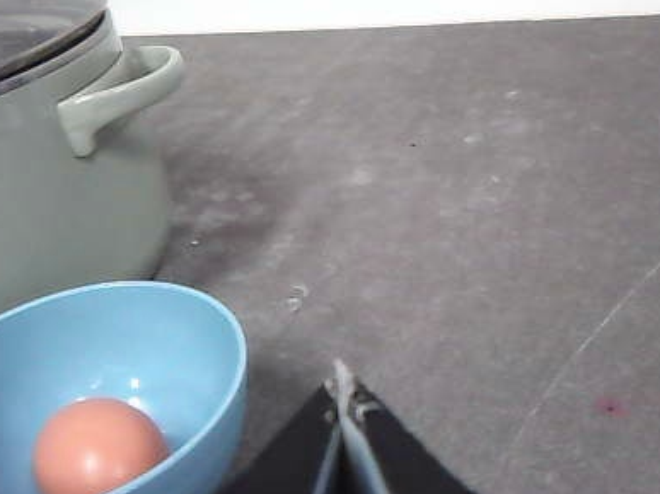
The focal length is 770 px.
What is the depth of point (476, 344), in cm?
33.6
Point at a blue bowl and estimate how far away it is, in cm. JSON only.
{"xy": [150, 344], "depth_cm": 30.9}
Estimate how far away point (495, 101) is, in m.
0.571
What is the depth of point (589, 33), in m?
0.676
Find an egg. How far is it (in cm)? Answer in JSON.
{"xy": [98, 442], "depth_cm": 26.1}
